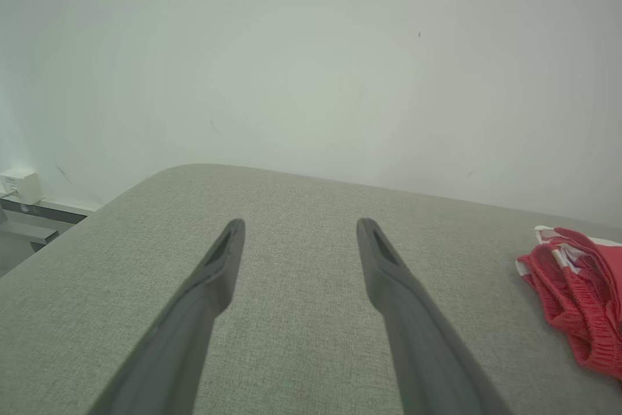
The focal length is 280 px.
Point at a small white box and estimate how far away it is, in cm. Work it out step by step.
Location: (19, 177)
Opposite edges: (16, 169), (27, 204)
Span in pixels = sqrt((27 - 16)^2 + (204 - 169)^2) = 37 px
Actual span ≈ 10.4 cm
Distance = focal length * actual span / span in pixels = 280 * 10.4 / 37 = 78.7 cm
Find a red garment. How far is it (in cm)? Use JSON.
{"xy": [598, 283], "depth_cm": 21.8}
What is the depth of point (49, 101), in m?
0.67
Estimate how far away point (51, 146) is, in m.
0.73
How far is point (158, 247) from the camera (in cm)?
28.8
